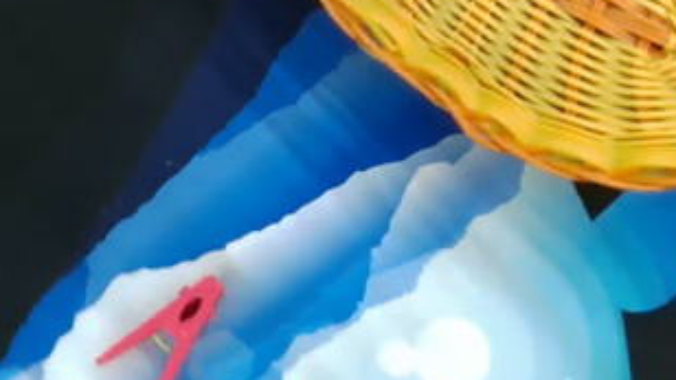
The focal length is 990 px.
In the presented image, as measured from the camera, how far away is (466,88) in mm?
366

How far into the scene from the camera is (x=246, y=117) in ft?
1.26

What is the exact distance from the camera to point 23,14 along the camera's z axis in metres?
0.38

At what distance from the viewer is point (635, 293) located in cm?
38.8

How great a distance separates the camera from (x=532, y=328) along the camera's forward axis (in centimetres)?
38.3

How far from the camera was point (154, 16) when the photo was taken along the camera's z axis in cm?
38.5

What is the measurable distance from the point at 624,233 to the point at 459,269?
6.4cm

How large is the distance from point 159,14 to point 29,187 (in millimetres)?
84

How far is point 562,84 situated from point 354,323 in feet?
0.39

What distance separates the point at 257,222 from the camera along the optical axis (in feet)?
1.24

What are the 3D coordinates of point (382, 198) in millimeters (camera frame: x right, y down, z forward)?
(17, 3, 384)

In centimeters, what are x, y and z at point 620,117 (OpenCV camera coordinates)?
(10.4, -2.6, 38.1)

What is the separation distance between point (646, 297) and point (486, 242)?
6.4cm

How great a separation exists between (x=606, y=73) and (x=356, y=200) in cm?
10.3

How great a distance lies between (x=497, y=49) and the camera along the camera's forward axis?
1.250 feet

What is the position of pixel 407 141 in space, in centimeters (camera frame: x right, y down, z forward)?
(2.6, -1.8, 38.7)

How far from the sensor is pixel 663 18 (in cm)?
39.0

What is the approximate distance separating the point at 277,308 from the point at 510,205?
0.320 ft
